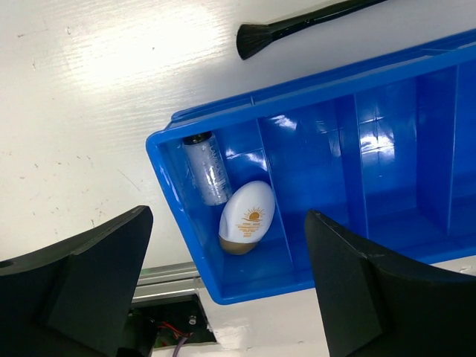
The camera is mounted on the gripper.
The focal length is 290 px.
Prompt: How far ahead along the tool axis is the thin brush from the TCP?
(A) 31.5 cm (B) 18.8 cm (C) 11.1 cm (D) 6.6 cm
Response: B

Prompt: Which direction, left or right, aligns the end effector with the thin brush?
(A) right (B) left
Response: A

